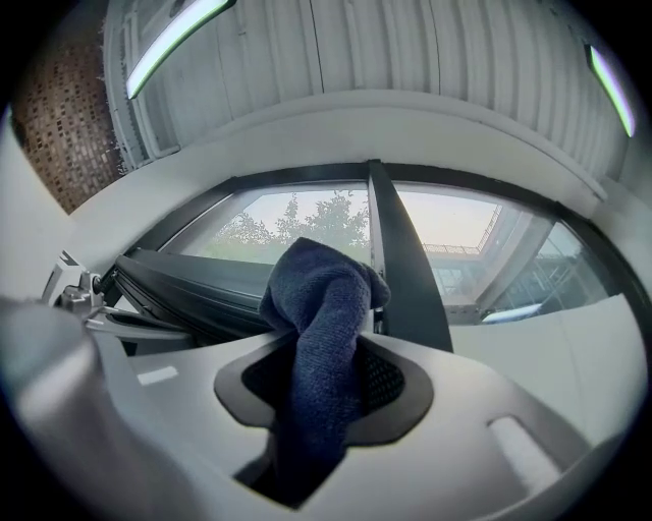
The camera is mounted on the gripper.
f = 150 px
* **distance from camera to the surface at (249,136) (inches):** 28
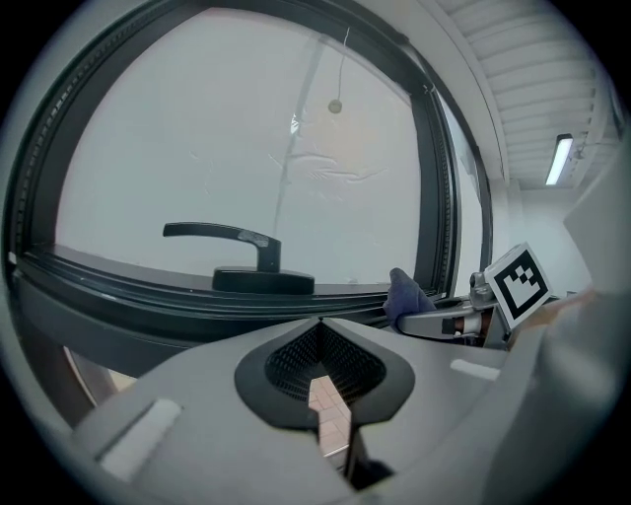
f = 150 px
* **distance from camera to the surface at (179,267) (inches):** 6
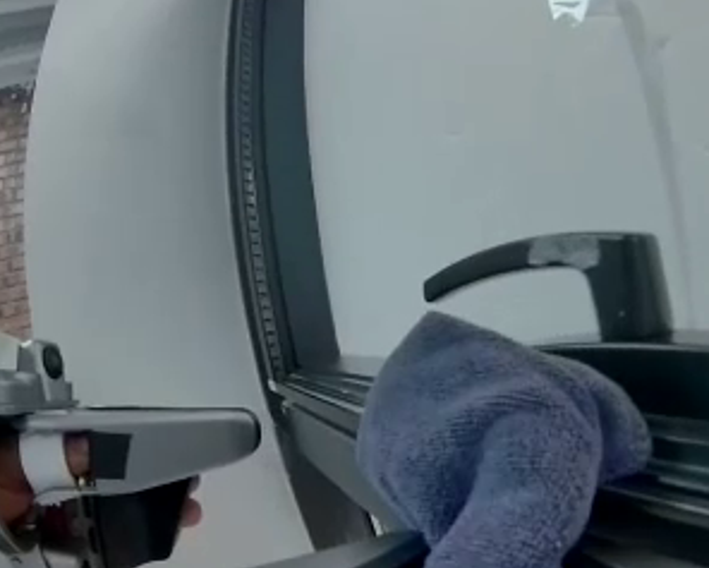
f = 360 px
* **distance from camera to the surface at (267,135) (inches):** 18
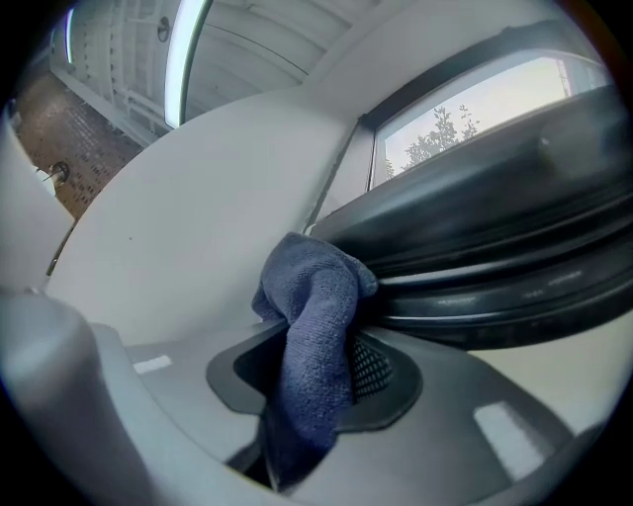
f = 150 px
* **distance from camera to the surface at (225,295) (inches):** 6
